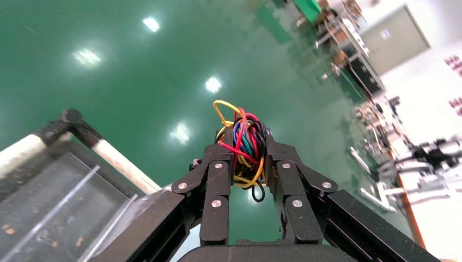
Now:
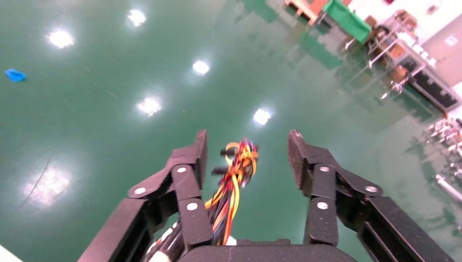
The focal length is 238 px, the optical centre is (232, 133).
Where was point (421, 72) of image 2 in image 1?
[357, 59]
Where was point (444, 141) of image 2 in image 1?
[365, 122]
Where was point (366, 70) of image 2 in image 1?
[313, 50]
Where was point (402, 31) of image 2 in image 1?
[346, 18]
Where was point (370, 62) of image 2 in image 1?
[317, 43]
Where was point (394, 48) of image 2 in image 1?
[339, 33]
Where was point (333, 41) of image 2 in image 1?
[287, 17]
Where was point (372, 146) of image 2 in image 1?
[305, 118]
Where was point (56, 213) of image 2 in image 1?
out of view
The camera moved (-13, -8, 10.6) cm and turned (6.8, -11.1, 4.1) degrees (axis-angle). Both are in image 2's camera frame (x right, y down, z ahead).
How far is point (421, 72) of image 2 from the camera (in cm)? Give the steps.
Same point in image 1: (357, 59)
Lens distortion: small
Corrected for the turn = (357, 59) rotated by (-6.8, 11.1, -4.1) degrees = (412, 70)
Parallax in x = 412 - 421 = -9 px, too small to triangulate
Estimated depth ~ 602.6 cm
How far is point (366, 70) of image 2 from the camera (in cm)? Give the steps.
Same point in image 1: (313, 50)
Lens distortion: small
Corrected for the turn = (313, 50) rotated by (-6.8, 11.1, -4.1) degrees = (359, 67)
Parallax in x = 359 - 366 = -7 px, too small to triangulate
Estimated depth ~ 543.9 cm
